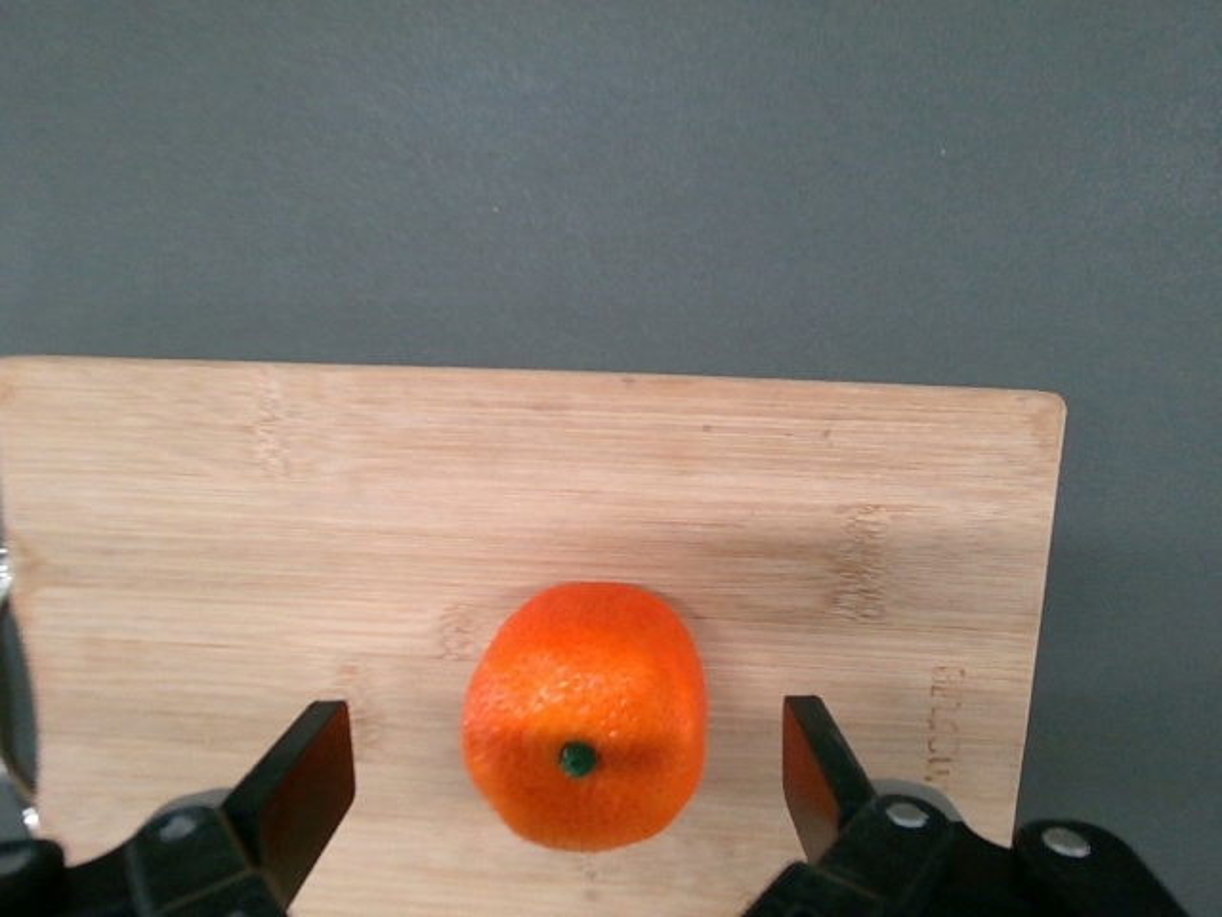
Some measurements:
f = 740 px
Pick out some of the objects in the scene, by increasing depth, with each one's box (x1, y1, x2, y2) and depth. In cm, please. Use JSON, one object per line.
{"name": "orange fruit", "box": [462, 583, 706, 852], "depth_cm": 17.6}
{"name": "wooden cutting board", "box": [0, 359, 1064, 917], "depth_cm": 23.7}

